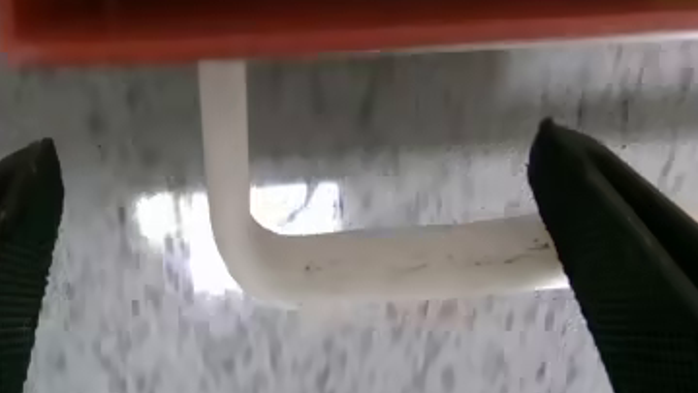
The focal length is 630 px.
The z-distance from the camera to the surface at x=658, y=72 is 14.1 centimetres.
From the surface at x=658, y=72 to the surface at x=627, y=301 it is 6.7 centimetres.
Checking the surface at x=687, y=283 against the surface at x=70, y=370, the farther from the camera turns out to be the surface at x=70, y=370.
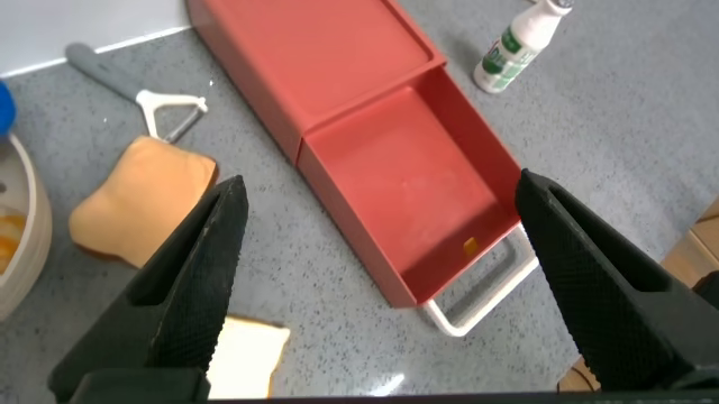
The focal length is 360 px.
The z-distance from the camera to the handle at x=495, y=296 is 36.4 centimetres.
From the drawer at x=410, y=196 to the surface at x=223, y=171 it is 20.5 centimetres.
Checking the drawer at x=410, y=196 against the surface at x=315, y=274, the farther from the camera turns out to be the drawer at x=410, y=196.
